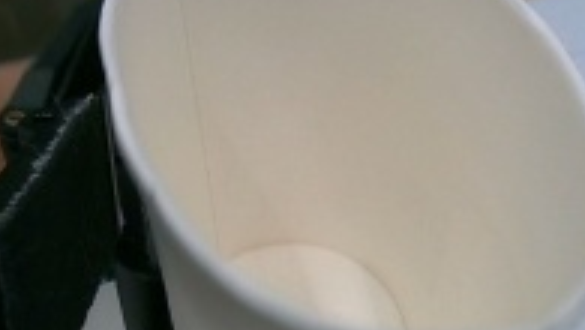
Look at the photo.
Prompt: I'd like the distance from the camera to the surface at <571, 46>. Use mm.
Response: 491 millimeters

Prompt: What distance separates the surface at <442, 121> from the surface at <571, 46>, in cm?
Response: 42.2 centimeters

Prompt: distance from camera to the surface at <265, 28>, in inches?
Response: 4.9 inches

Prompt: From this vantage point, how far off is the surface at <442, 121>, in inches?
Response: 4.7 inches

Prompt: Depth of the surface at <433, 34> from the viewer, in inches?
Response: 4.4 inches

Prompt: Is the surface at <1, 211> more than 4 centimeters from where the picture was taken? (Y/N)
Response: Y

